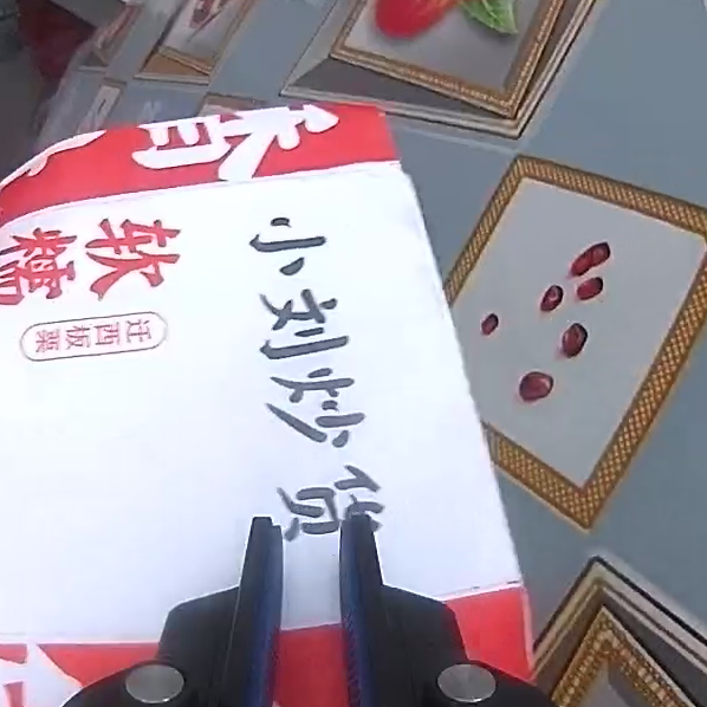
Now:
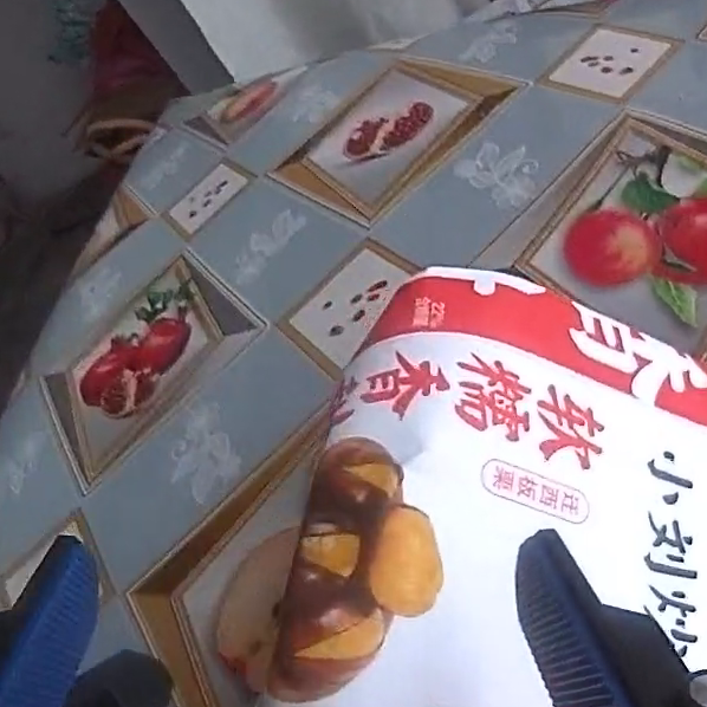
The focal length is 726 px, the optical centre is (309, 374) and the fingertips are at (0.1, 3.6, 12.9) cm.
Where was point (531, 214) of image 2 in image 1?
[343, 0]
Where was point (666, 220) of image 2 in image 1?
out of view
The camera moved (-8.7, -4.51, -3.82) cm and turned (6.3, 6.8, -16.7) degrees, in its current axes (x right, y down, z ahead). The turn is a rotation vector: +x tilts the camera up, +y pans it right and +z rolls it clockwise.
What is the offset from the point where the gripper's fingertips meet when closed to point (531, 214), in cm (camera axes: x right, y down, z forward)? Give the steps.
Match in image 1: (343, 0)
Lens distortion: noticeable, but triangulation still works here
Corrected for the turn = (343, 0) rotated by (-6.3, -6.8, 16.7) degrees = (348, 109)
Parallax in x = 348 - 531 = -183 px
Pixels from centre = 348 - 309 = 39 px
Depth = (focal length × move right - pixels from centre × move ahead) / parallax = (726 × (-8.7) - 39 × (-3.82)) / (-183) = (-6316.2 - (-148.98)) / (-183) = -6167.22 / (-183) = 33.7 cm
Right of the camera ≈ 10.8 cm
Down from the camera ≈ -7.8 cm
From the fingertips = (right, down, depth) - fingertips = (10.8, -7.8, 33.7) - (0.1, 3.6, 12.9) = (10.7, -11.4, 20.8) cm
Between the fingers? no
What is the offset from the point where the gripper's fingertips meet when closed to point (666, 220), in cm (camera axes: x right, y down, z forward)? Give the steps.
Match in image 1: out of view, so can't triangulate
Depth by eye ≈ 29.0 cm
Right of the camera ≈ 15.9 cm
Down from the camera ≈ -6.8 cm
From the fingertips = (right, down, depth) - fingertips = (15.9, -6.8, 29.0) - (0.1, 3.6, 12.9) = (15.8, -10.4, 16.1) cm
Between the fingers? no
